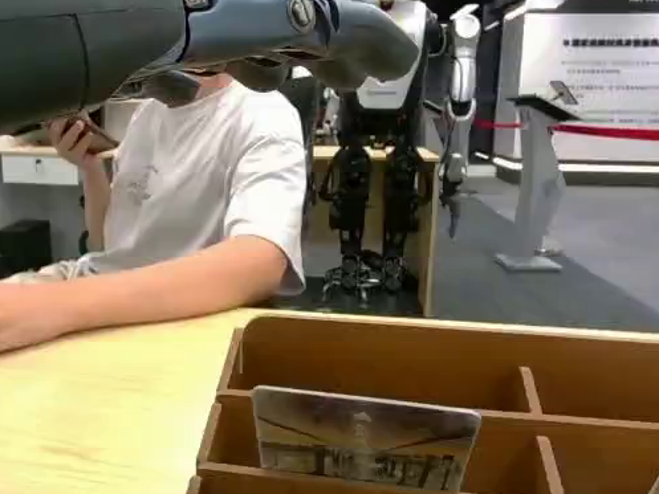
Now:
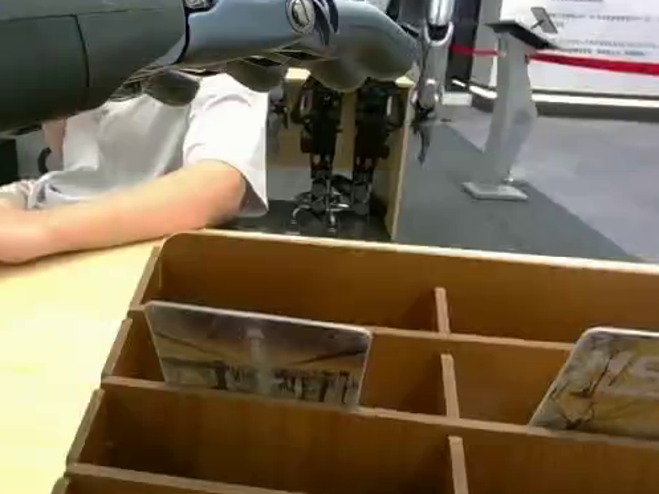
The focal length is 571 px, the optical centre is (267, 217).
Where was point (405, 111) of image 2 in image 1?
[432, 185]
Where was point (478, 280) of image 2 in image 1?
[564, 358]
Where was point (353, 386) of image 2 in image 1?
[456, 470]
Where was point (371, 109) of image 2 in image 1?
[399, 184]
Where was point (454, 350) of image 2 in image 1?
[552, 432]
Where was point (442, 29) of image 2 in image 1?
[465, 105]
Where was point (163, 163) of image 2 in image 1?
[203, 240]
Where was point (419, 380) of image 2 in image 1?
[511, 464]
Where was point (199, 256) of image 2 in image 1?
[284, 337]
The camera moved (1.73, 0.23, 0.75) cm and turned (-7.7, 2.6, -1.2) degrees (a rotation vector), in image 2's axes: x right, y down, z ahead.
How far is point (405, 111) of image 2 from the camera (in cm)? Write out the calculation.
Match in image 1: (432, 185)
Lens distortion: small
Without the rotation = (432, 185) rotated by (7.7, -2.6, 1.2) degrees = (408, 111)
Shift in x = 408 − 405 = 3 px, too small to triangulate
Depth ≈ 210.2 cm
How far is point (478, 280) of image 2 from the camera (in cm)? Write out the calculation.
Match in image 1: (564, 358)
Lens distortion: small
Without the rotation = (564, 358) rotated by (7.7, -2.6, 1.2) degrees = (523, 282)
Shift in x = 523 − 478 = 45 px
Pixels from centre = 523 − 267 = 256 px
Depth = (focal length × move right − pixels from centre × move ahead) / shift = (571 × 1.73 − 256 × 0.75) / 45 = (987.83 − 192) / 45 = 795.83 / 45 = 17.7 cm
